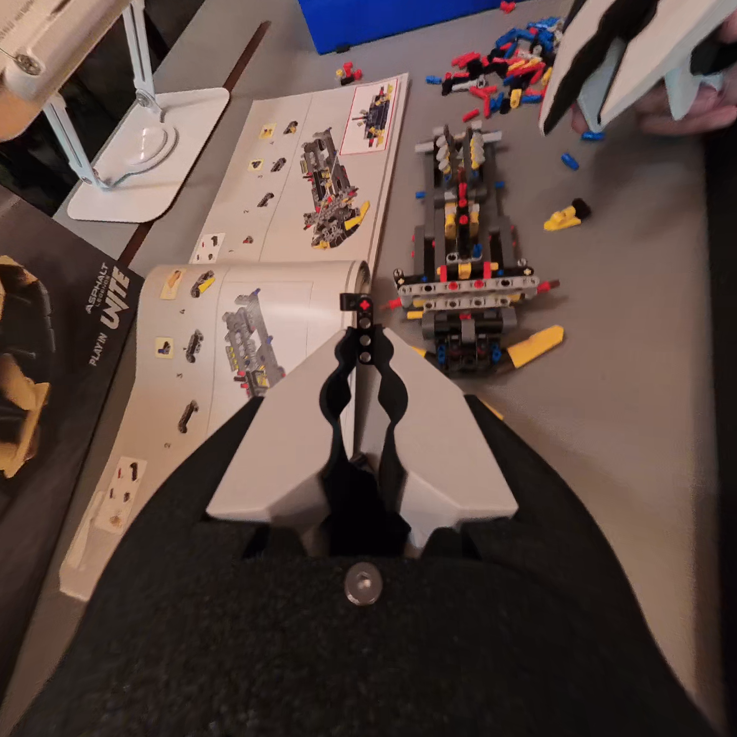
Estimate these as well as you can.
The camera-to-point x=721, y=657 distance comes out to 14.3 centimetres.
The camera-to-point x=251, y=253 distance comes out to 29.2 centimetres.
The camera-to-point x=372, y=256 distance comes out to 26.2 centimetres.
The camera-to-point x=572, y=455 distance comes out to 18.4 centimetres.
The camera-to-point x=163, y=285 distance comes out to 25.9 centimetres.
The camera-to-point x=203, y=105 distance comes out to 40.6 centimetres.
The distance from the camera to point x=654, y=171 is 23.5 centimetres.
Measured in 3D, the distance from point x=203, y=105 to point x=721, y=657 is 66.5 centimetres.
